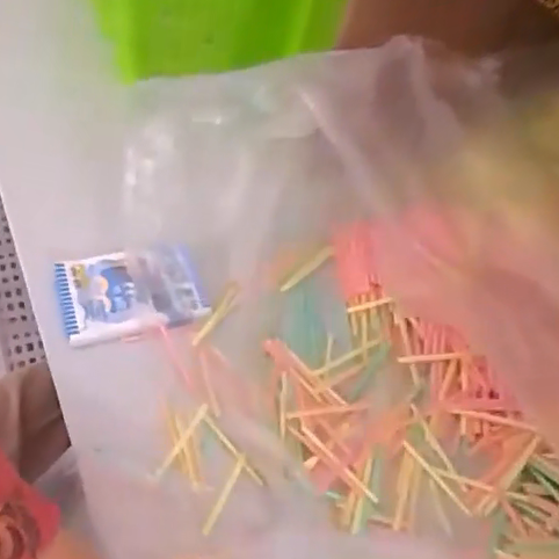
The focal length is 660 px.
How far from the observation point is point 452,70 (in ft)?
1.479

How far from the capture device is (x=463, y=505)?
43.4 centimetres

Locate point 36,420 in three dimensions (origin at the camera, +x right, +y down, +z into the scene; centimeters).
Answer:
(-23.5, 13.7, 60.3)

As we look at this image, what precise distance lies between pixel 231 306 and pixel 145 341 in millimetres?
68

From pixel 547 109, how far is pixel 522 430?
0.215 m

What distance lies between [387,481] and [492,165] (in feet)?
0.704

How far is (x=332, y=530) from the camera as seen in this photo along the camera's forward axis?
404 mm

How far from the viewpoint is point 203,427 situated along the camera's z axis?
1.391 ft

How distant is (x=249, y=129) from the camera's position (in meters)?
0.418

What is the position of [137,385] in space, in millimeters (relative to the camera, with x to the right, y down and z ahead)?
(-99, 73, 441)

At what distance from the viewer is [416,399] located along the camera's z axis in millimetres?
466

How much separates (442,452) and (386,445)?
0.034m

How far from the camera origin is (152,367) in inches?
17.65

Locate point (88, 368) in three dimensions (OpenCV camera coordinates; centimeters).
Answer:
(-13.5, 6.3, 44.6)

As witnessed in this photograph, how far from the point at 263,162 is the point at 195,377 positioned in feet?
0.495

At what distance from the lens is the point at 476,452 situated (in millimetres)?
456

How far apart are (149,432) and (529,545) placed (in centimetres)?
23.0

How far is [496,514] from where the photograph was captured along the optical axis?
1.422 feet
